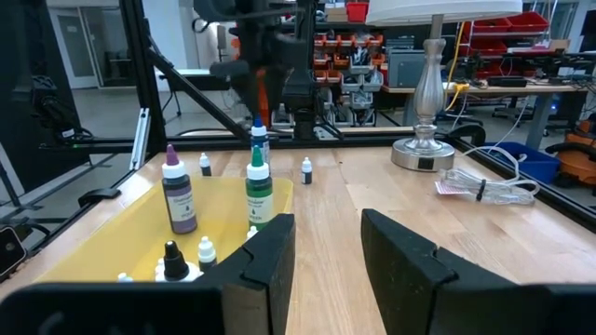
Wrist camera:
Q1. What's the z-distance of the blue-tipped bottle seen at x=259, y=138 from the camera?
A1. 41.7 centimetres

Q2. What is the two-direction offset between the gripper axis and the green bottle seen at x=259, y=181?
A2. 6.0 centimetres left, 8.7 centimetres down

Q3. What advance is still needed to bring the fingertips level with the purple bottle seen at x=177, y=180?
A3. 25.0 centimetres

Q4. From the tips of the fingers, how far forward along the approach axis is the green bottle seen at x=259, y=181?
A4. 24.0 centimetres

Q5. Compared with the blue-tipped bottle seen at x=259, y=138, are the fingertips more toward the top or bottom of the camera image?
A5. bottom

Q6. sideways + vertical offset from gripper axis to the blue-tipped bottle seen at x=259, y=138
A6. 6.7 centimetres left, 5.1 centimetres down

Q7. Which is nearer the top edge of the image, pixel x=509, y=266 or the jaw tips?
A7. the jaw tips

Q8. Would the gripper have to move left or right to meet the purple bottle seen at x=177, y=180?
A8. left

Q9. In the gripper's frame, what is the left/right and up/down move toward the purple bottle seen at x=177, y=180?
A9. 16.4 centimetres left, 9.0 centimetres down

